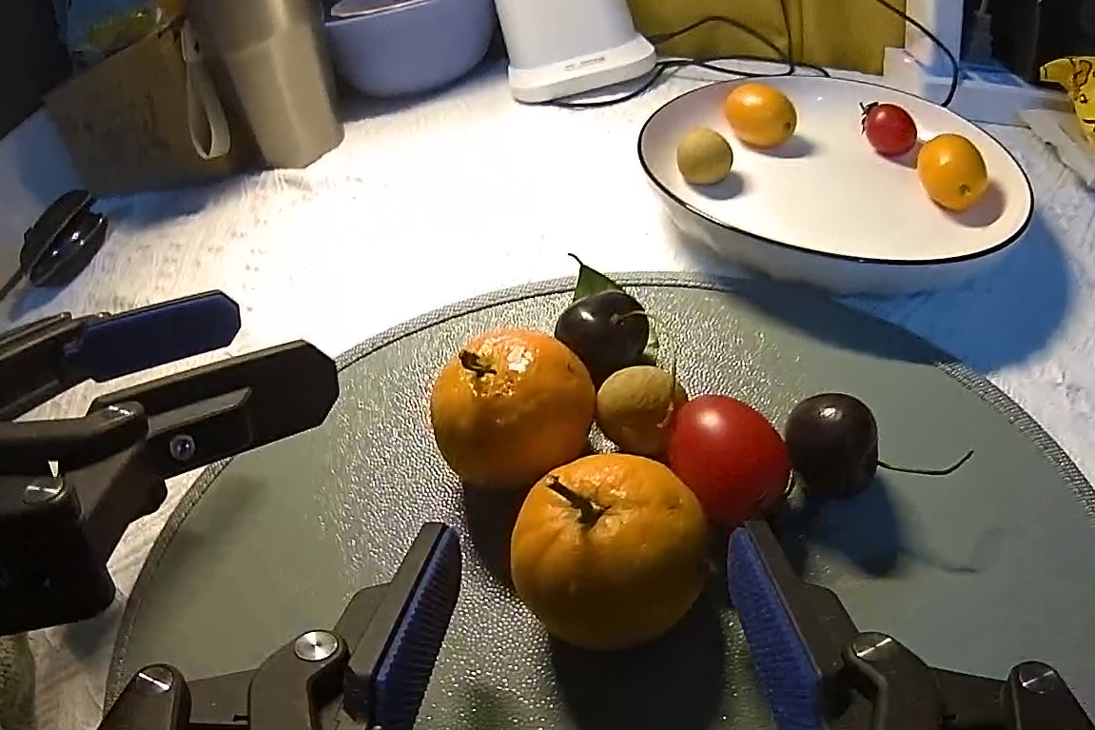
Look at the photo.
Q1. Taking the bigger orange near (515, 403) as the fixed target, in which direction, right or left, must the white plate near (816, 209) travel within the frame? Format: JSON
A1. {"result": "left"}

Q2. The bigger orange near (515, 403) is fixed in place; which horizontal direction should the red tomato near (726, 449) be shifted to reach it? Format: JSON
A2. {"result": "left"}

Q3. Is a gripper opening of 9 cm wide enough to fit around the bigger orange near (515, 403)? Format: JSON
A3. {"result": true}

